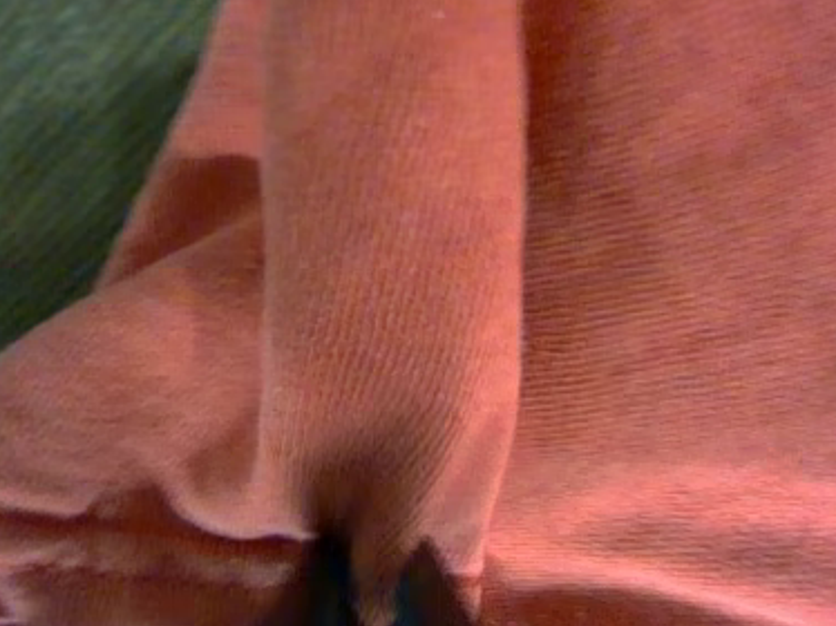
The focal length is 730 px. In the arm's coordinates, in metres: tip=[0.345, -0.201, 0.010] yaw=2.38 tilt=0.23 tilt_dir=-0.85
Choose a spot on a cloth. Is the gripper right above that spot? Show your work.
Cloth: at (589, 298)
Spot straight below the gripper: (369, 571)
Offset right in the image ≈ 0.024 m
Offset up in the image ≈ 0.038 m
Image right, in the arm's axes = (cos(yaw), sin(yaw)) = (cos(2.38), sin(2.38)) = (-0.724, 0.690)
Image up, in the arm's axes = (-sin(yaw), cos(yaw)) = (-0.690, -0.724)
Move = offset right × image right + offset up × image up = 0.024 × (-0.724, 0.690) + 0.038 × (-0.690, -0.724) = (-0.044, -0.011) m
Target = tip + move = (0.345, -0.201) + (-0.044, -0.011) = (0.301, -0.212) m
Distance to move = √((-0.044)² + (-0.011)²) = 0.045 m
Lined up (within 0.02 m)? 0.045 ≥ 0.02, so no
